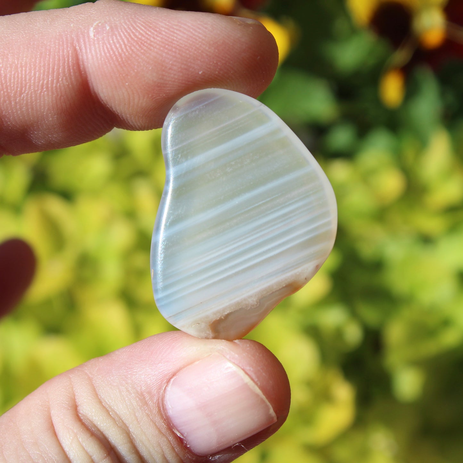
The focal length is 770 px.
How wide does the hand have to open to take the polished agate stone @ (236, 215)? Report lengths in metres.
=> The true width of the polished agate stone @ (236, 215) is 0.025 metres.
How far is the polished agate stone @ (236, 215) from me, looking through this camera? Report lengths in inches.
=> The distance between the lens and the polished agate stone @ (236, 215) is 4.2 inches.
